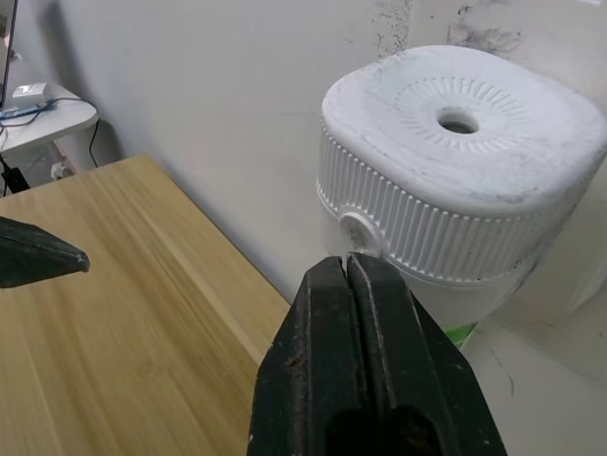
[INFO] depth reading for the plugged-in heater seen at x=464, y=166: 3.4 inches
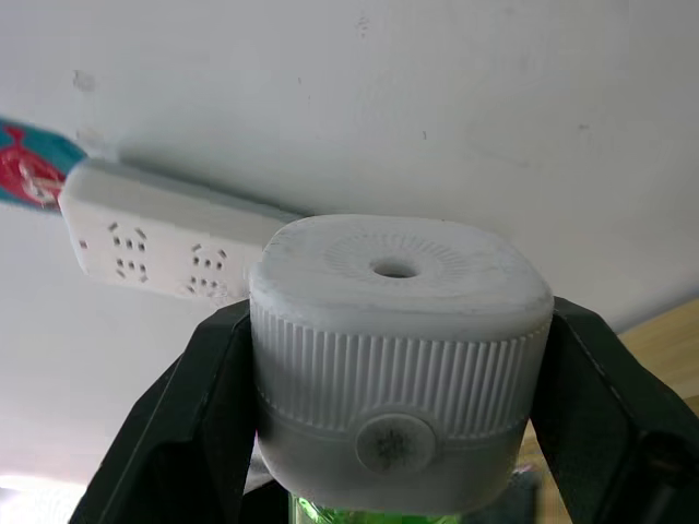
[INFO] depth reading for pixel x=500, y=60: 6.6 inches
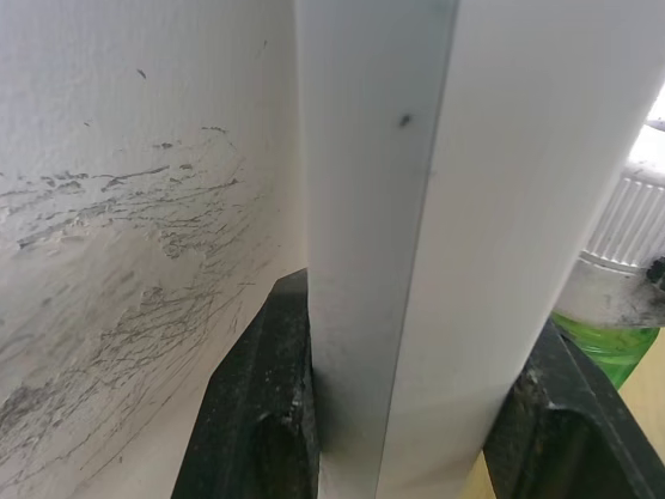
[INFO] depth reading for pixel x=54, y=215: 3.2 inches
